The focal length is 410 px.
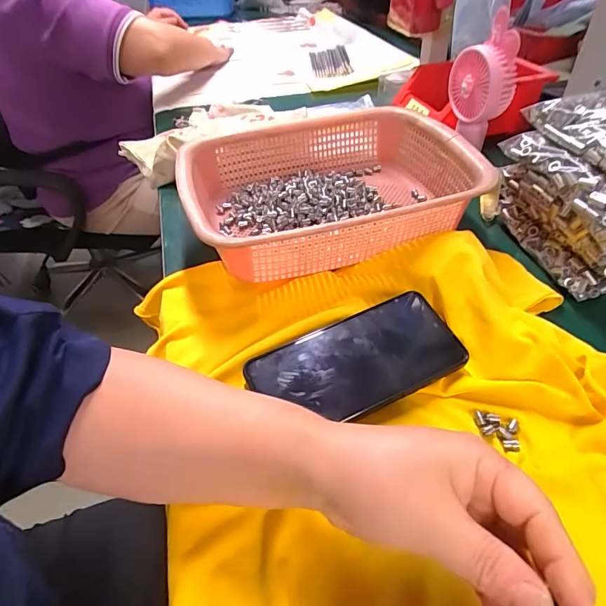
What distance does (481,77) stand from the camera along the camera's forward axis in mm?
431

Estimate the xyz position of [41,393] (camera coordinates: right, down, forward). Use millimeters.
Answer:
(-145, 50, 228)

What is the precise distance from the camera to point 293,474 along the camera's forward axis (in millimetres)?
206

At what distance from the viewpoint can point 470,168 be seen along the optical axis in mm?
406

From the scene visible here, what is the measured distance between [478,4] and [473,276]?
60.3cm

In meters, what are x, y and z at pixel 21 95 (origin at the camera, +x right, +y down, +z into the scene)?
(-0.525, -0.388, 0.767)

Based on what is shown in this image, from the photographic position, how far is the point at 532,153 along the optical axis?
379 millimetres

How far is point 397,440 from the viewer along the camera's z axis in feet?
0.645

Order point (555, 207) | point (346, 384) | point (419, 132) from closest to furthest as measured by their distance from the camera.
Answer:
point (346, 384) < point (555, 207) < point (419, 132)

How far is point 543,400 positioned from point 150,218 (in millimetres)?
946

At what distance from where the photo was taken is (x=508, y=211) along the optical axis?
44.3 cm

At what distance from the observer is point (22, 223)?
106.5 cm

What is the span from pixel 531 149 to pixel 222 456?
15.00 inches

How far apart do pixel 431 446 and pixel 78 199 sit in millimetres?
971

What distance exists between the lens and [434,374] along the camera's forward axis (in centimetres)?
31.6

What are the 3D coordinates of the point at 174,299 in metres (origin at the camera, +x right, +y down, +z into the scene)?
(-0.122, -0.004, 0.391)

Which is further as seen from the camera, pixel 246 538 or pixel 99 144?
pixel 99 144

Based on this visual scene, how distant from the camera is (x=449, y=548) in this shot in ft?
0.555

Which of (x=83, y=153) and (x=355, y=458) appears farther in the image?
(x=83, y=153)

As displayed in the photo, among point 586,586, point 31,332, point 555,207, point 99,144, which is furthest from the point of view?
point 99,144

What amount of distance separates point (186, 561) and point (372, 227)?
28.4cm

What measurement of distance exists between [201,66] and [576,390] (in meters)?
0.863
